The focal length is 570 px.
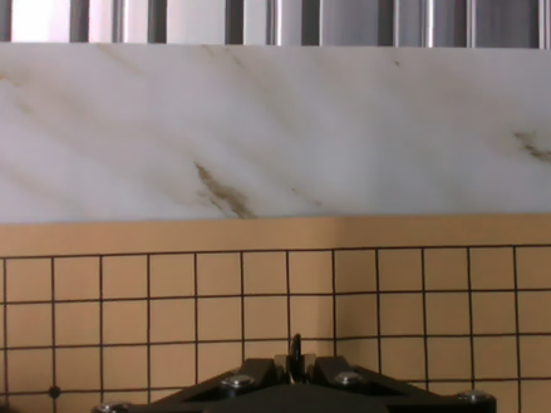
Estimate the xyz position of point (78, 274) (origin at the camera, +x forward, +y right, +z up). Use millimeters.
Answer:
(295, -100, -34)

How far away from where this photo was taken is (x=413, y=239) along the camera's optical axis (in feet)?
0.95

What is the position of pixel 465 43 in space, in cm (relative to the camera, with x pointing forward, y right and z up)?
(29.7, 10.0, 8.6)

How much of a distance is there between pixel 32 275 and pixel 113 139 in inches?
3.15

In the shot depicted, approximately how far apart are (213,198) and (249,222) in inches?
0.87

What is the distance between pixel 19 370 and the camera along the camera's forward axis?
0.963ft

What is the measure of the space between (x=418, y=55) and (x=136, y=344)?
208 mm

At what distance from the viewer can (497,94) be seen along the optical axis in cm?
29.3

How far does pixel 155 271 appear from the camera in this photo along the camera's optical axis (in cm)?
29.4

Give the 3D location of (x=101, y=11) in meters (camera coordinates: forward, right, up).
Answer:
(0.301, -0.090, 0.101)

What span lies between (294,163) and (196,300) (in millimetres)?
87

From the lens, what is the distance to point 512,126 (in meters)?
0.29

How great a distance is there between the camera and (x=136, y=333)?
0.29m

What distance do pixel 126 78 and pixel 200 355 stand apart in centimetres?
14.8

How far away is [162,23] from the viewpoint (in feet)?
0.98

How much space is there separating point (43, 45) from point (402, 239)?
21.0 cm

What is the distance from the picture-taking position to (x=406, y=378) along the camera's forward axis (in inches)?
11.35

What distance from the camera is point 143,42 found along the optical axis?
300 mm
